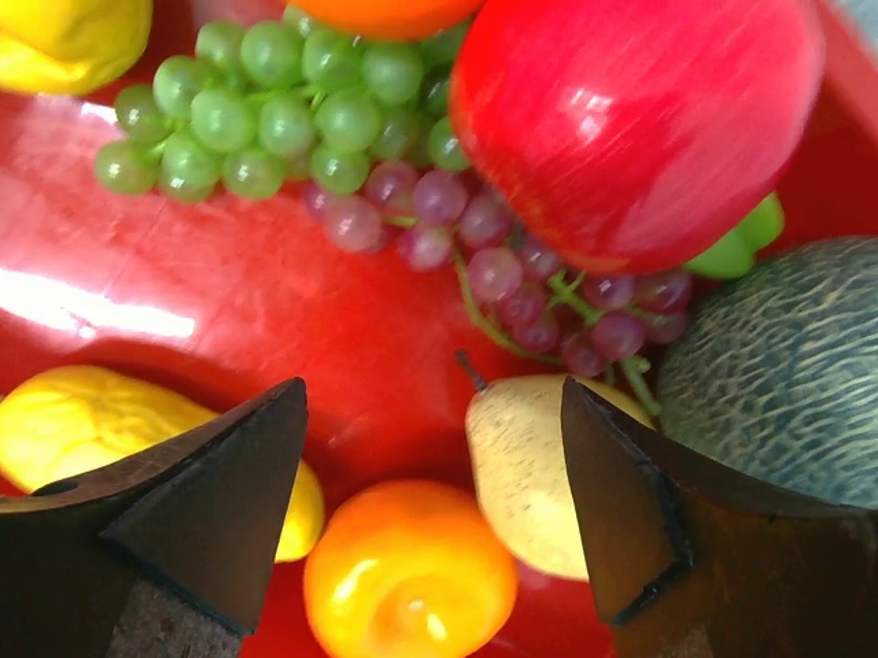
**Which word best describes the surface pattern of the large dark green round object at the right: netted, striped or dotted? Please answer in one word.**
Netted

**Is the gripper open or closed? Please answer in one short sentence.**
The gripper is open.

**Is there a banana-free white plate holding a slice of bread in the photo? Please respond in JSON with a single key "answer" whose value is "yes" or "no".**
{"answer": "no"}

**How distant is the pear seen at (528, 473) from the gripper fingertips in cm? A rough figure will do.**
Approx. 6 cm.

